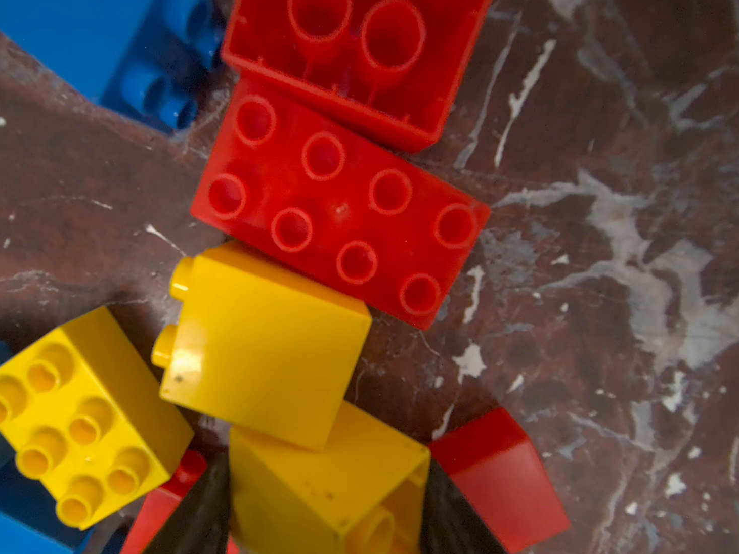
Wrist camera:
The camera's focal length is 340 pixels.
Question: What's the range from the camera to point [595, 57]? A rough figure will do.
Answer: Approximately 4 inches

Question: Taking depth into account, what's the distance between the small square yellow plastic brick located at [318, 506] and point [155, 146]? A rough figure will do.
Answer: Approximately 4 inches

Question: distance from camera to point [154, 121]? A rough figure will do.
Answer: Approximately 3 inches

